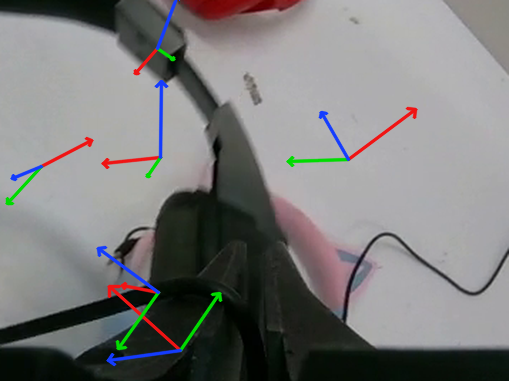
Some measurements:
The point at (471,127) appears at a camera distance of 64.3 centimetres.
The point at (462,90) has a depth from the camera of 65.4 centimetres.
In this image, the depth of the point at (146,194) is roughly 44.2 centimetres.
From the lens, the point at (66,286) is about 39.7 centimetres away.
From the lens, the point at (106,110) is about 44.6 centimetres away.
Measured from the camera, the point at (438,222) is 57.6 centimetres away.
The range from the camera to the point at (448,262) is 56.7 centimetres.
